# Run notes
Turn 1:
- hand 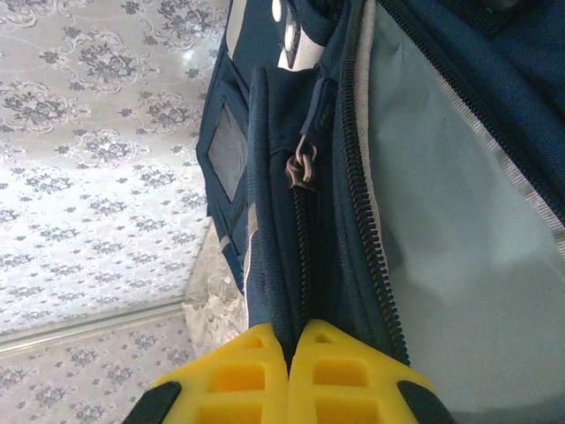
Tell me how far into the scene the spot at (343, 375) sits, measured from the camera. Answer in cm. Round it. 7 centimetres
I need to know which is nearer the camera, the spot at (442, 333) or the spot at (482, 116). the spot at (482, 116)
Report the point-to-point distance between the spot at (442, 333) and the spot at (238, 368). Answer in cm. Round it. 11 centimetres
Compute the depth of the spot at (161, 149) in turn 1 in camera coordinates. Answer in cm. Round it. 44 centimetres
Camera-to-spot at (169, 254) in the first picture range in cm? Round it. 67 centimetres
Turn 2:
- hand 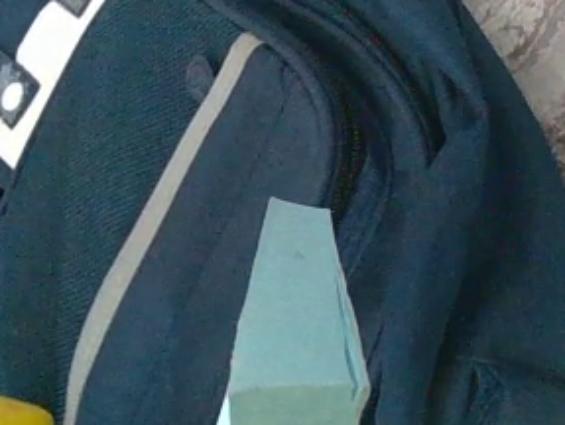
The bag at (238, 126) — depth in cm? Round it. 24 centimetres
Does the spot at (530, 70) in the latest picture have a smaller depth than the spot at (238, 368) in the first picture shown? no
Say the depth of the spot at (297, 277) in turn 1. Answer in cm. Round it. 9 centimetres
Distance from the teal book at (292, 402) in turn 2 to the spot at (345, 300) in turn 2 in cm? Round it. 2 centimetres
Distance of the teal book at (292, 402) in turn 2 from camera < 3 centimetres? no
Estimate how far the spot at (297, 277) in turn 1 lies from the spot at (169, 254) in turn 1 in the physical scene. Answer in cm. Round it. 63 centimetres
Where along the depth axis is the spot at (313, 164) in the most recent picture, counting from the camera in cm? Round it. 22 centimetres
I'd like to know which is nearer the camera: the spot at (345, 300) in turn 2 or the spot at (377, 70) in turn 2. the spot at (345, 300) in turn 2
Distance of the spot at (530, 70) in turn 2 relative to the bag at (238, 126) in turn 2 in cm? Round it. 10 centimetres
